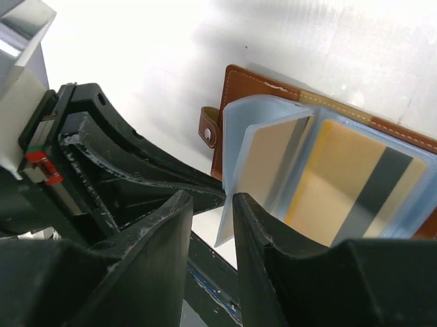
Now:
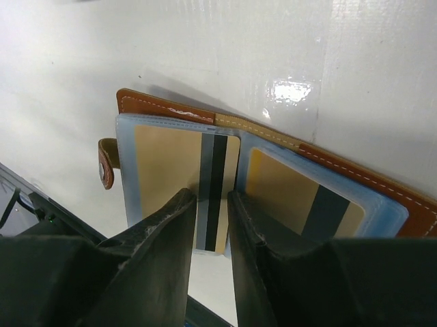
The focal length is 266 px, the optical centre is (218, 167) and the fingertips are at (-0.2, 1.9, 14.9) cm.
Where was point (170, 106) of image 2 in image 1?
[266, 81]
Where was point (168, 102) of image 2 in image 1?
[266, 78]
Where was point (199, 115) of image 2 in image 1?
[288, 90]
